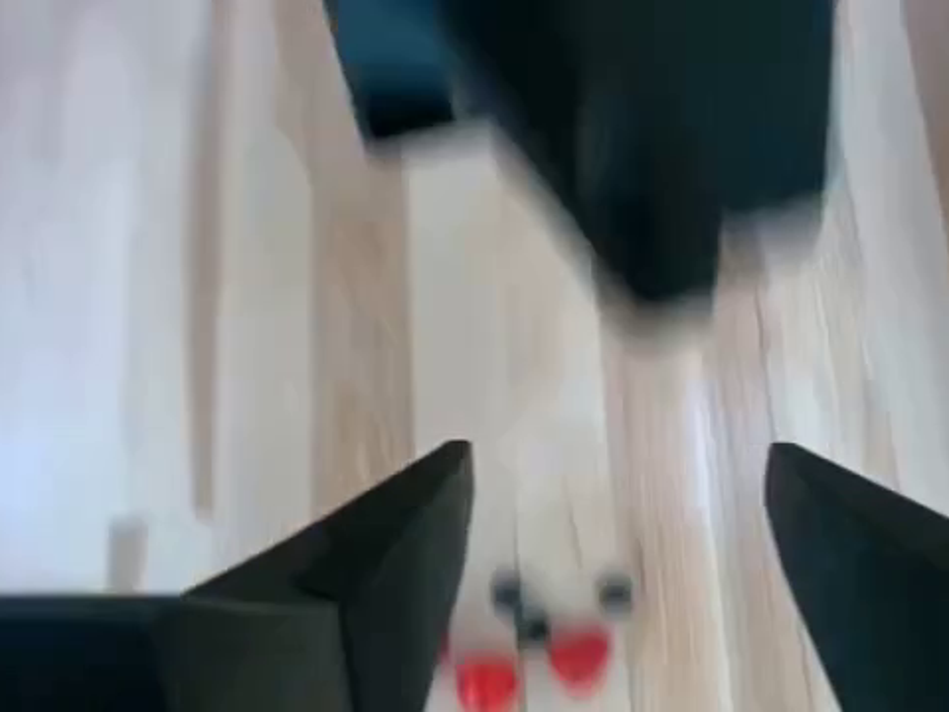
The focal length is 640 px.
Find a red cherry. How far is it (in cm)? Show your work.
Position in the image: (487, 673)
Edge pixels: (457, 683), (517, 683)
Size in the image = 517 − 457 = 60 px
Physical size ≈ 2.4 cm
Depth = focal length × physical size ÷ size in the image = 640 × 2.4 ÷ 60 = 25.6 cm
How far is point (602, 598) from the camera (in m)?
0.276
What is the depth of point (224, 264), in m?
0.300
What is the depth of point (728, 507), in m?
0.285
